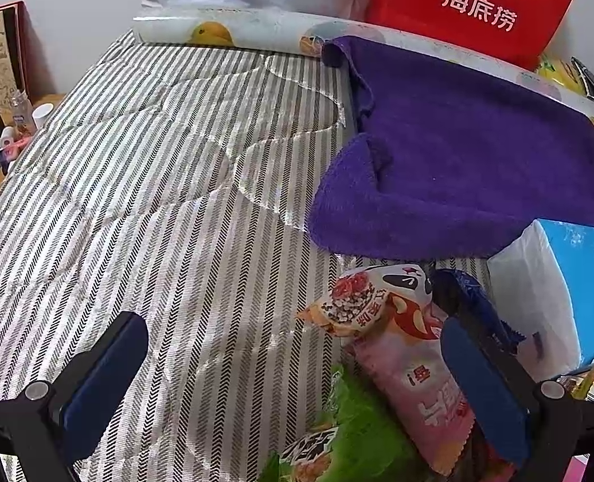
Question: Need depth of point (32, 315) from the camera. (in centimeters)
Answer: 14.8 cm

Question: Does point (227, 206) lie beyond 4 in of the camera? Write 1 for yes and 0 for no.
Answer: 1

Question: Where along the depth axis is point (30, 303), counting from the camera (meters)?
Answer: 0.152 m

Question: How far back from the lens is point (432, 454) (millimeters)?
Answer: 108 mm

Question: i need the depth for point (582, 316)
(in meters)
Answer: 0.128 m

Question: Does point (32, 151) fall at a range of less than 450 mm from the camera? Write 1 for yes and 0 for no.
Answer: 1

